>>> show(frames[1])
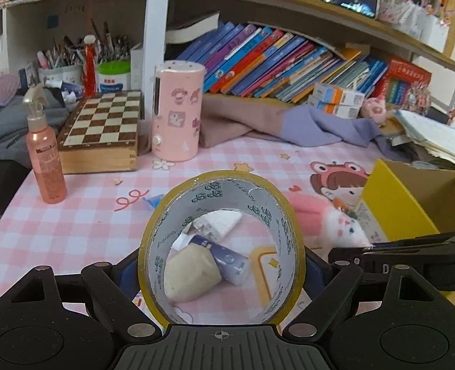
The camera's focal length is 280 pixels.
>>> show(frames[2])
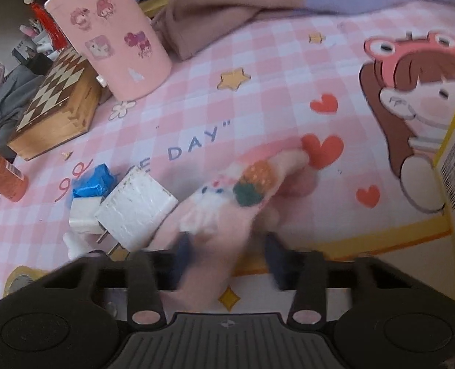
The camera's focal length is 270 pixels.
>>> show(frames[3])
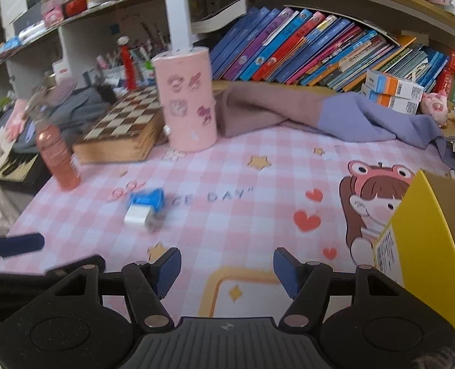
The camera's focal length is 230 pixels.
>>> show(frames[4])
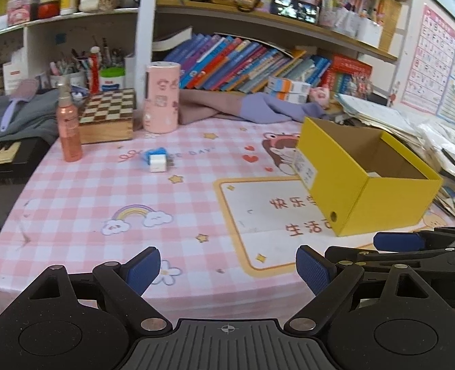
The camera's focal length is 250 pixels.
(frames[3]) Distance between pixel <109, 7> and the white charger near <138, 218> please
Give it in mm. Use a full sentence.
The actual distance between pixel <109, 7> and the white charger near <138, 218> is close to 723 millimeters.
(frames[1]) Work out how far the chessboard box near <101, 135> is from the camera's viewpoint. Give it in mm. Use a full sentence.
From where the picture was taken, the chessboard box near <101, 135> is about 429 millimeters away.
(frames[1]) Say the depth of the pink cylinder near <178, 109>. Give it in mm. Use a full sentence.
The depth of the pink cylinder near <178, 109> is 425 millimeters.
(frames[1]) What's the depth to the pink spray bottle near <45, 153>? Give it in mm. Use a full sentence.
Seen from the camera, the pink spray bottle near <45, 153> lies at a depth of 306 millimeters.
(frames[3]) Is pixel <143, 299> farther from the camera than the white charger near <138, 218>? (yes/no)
no
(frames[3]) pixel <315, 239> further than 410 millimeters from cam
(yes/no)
no
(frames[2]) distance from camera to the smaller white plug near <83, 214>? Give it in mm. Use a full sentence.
Measured from the camera, the smaller white plug near <83, 214> is 199 millimeters away.
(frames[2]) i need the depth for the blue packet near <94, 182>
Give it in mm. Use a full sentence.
The z-distance from the camera to the blue packet near <94, 182> is 222 millimeters.
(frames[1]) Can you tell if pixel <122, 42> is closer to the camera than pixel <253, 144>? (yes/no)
no
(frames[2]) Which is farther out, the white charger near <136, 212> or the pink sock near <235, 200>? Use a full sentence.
When the white charger near <136, 212> and the pink sock near <235, 200> are compared by camera distance, the farther is the white charger.
